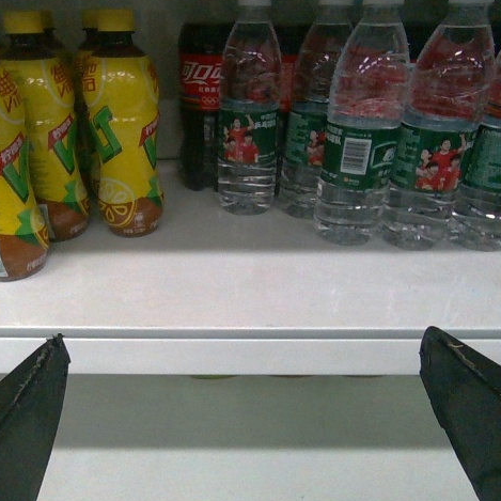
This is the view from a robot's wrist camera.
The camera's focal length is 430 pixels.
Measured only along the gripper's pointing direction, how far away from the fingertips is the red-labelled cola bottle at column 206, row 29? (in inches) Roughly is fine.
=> Approximately 17 in
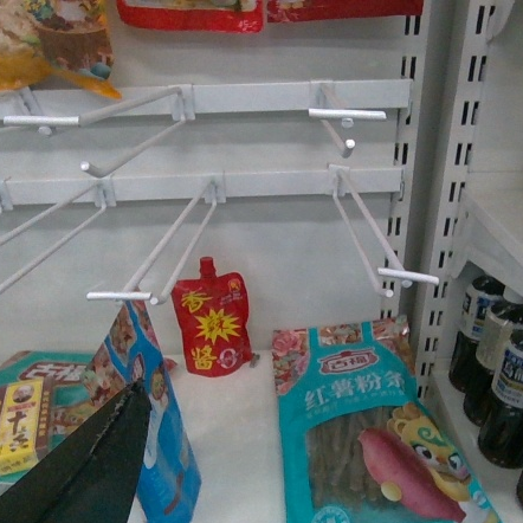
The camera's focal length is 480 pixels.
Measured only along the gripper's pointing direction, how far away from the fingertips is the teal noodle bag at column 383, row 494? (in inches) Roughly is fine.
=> Approximately 8 in
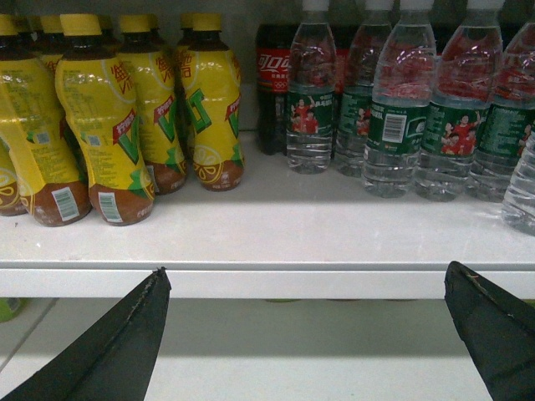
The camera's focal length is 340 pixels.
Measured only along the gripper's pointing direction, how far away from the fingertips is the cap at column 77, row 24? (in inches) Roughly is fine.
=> Approximately 10 in
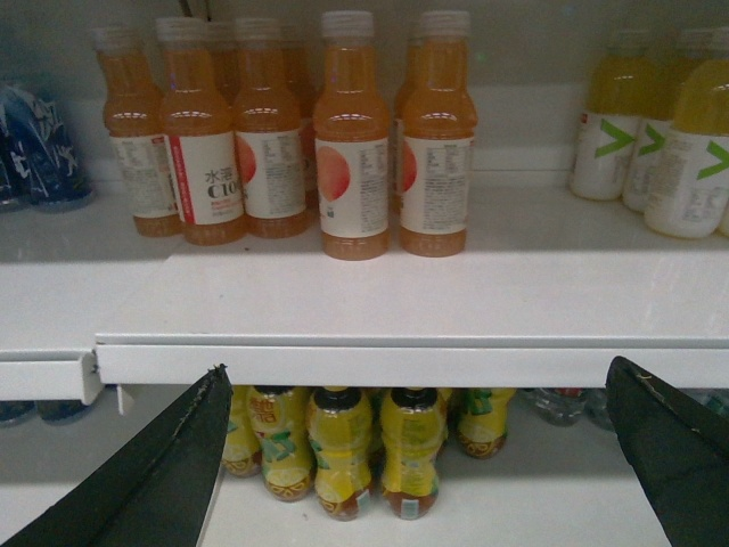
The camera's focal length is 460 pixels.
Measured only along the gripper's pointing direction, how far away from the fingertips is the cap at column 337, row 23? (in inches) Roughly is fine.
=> Approximately 12 in
